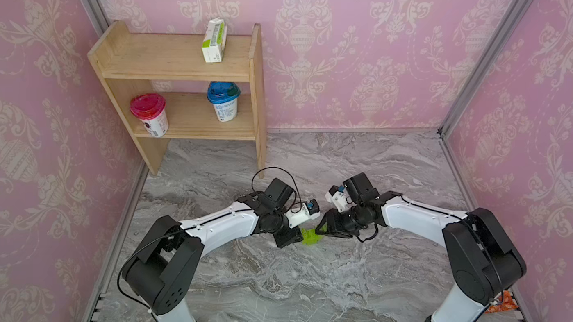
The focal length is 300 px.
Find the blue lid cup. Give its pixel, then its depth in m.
(224, 100), 0.881 m
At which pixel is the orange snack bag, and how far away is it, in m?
(505, 305), 0.801 m
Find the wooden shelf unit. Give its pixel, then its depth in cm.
(160, 99), 86.7 cm
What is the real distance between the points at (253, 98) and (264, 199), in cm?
27.0
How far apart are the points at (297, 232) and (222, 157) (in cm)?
49.2
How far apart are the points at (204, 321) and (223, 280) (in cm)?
11.0
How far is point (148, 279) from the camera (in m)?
0.47
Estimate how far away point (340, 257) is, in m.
0.90
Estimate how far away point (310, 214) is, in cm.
79.9
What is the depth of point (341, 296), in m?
0.83
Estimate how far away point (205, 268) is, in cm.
88.6
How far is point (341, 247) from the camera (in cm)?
92.0
